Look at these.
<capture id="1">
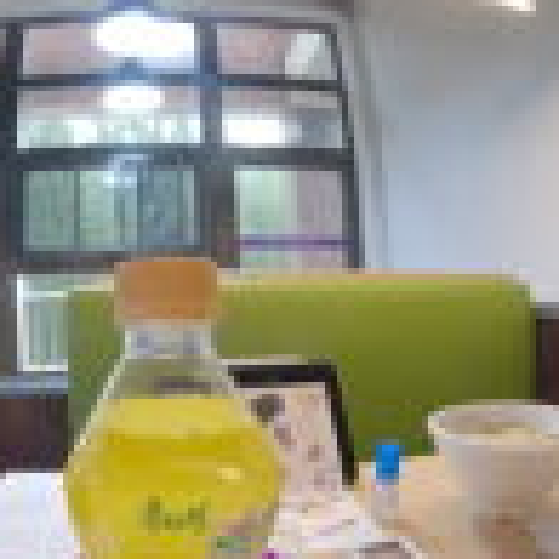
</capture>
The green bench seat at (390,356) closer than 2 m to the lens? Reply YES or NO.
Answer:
YES
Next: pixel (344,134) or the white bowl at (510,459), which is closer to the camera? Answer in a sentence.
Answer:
Comparing pixel (344,134) and the white bowl at (510,459), the smaller distance from the camera belongs to the white bowl at (510,459).
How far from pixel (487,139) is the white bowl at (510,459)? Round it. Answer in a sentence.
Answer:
The white bowl at (510,459) and pixel (487,139) are 1.8 m apart.
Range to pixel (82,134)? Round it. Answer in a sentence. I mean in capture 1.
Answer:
As far as I can tell, pixel (82,134) is 2.8 m from the camera.
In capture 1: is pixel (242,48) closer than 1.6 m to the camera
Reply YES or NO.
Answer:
NO
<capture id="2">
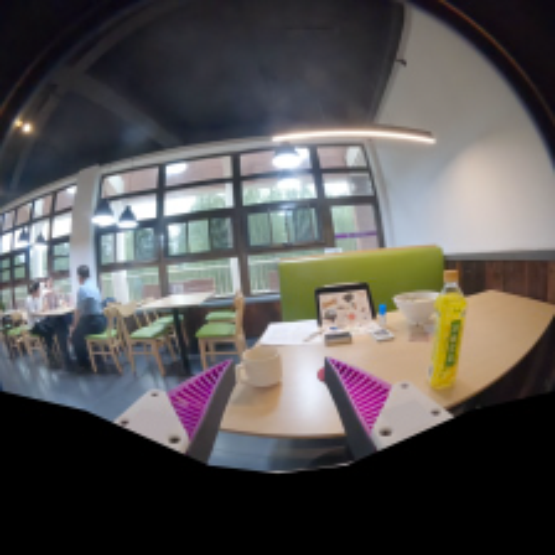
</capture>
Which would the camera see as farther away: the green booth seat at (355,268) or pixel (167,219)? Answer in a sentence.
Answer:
Depth comparison of the green booth seat at (355,268) and pixel (167,219): the farther is pixel (167,219).
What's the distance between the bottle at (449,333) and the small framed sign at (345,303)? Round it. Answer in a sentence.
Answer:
The segment joining the bottle at (449,333) and the small framed sign at (345,303) has a length of 0.6 m.
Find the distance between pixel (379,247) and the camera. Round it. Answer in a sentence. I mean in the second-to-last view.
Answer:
In camera coordinates, pixel (379,247) has a depth of 3.1 m.
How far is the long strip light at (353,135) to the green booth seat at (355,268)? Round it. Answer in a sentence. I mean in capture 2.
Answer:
The distance separating the long strip light at (353,135) and the green booth seat at (355,268) is roughly 0.9 m.
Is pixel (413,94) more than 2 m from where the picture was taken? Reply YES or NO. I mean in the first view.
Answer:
YES
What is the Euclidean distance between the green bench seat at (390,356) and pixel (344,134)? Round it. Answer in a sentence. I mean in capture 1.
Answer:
The distance separating the green bench seat at (390,356) and pixel (344,134) is roughly 2.4 m.
